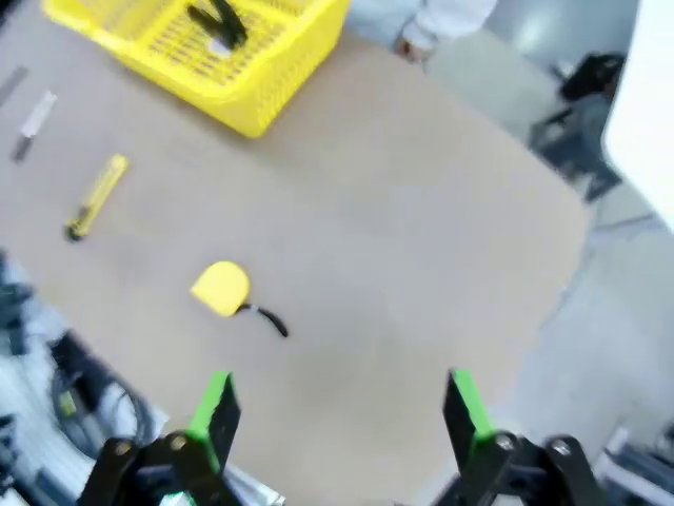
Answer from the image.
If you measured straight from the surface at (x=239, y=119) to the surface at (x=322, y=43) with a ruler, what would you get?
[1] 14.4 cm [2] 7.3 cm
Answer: [1]
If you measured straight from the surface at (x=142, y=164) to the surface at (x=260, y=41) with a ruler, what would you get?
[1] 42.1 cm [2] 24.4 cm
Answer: [2]
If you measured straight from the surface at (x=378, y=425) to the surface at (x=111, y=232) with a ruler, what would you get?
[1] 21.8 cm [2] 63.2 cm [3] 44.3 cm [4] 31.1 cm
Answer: [3]
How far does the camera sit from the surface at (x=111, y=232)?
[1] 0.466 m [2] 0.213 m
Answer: [1]
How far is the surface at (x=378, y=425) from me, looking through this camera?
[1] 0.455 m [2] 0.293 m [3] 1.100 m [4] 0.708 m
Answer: [1]
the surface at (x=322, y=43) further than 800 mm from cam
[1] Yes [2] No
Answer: [2]
